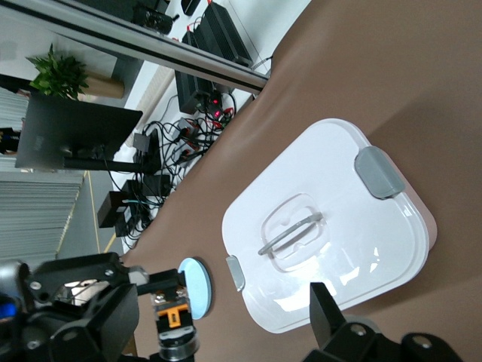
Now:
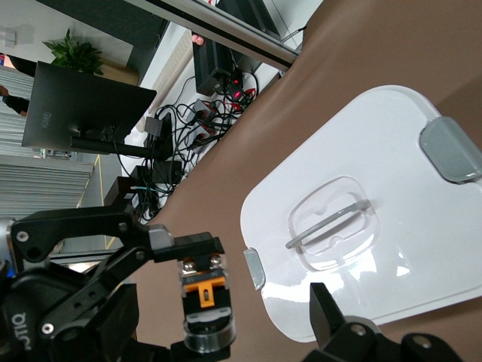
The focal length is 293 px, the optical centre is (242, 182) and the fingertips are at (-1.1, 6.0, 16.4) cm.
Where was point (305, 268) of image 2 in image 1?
[276, 270]
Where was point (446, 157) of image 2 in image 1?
[372, 179]
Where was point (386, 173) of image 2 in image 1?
[333, 191]
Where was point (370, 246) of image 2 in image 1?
[324, 250]
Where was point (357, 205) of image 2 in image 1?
[311, 218]
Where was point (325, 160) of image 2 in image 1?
[287, 179]
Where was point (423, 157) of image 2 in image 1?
[358, 178]
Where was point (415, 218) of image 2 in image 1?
[354, 227]
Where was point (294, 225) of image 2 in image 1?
[266, 234]
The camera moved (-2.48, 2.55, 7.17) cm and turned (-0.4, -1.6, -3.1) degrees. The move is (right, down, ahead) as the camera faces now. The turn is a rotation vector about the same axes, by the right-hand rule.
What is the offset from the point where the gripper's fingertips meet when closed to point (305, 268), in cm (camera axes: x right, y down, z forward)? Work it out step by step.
Same point in image 1: (276, 270)
Lens distortion: small
Corrected for the turn = (276, 270) rotated by (0.4, 1.6, 3.1) degrees = (279, 270)
Parallax in x = 279 - 305 = -26 px
Pixels from centre = 279 - 242 = 37 px
Depth = (focal length · move right - pixels from centre · move ahead) / parallax = (293 · (-2.48) - 37 · 7.17) / (-26) = (-726.64 - 265.29) / (-26) = -991.93 / (-26) = 38.2 cm
Right of the camera = (x - centre x) · depth / focal length = (305 - 242) · 38.2 / 293 = 8.2 cm
Down from the camera = (y - centre y) · depth / focal length = (268 - 182) · 38.2 / 293 = 11.2 cm
Offset = (right, down, depth) - fingertips = (8.2, 11.2, 38.2) - (-1.1, 6.0, 16.4) = (9.3, 5.2, 21.8) cm
Between the fingers? no
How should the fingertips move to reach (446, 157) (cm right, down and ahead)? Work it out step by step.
Same point in image 1: (372, 179)
Lens distortion: small
Corrected for the turn = (372, 179) rotated by (0.4, 1.6, 3.1) degrees = (382, 184)
Parallax in x = 382 - 446 = -64 px
Pixels from centre = 382 - 242 = 140 px
Depth = (focal length · move right - pixels from centre · move ahead) / parallax = (293 · (-2.48) - 140 · 7.17) / (-64) = (-726.64 - 1003.8) / (-64) = -1730.44 / (-64) = 27.0 cm
Right of the camera ≈ 19.0 cm
Down from the camera ≈ -2.3 cm
Offset = (right, down, depth) - fingertips = (19.0, -2.3, 27.0) - (-1.1, 6.0, 16.4) = (20.1, -8.3, 10.6) cm
Between the fingers? no
